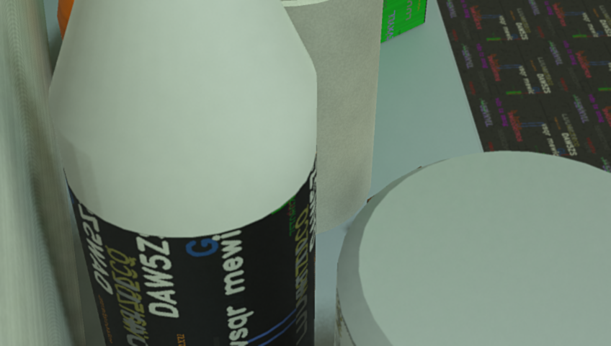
Not the pixel distance, the real one: how far is the point at (169, 231) from the point at (41, 292)?
0.032 meters

Tell me which of the point at (210, 73) and the point at (504, 84) sits nearer to the lens.
The point at (210, 73)

Tell me how far into the scene the point at (169, 231) sits, measured from the camera.
0.182 meters

Estimate the distance from the camera to the point at (34, 320).
0.169 meters

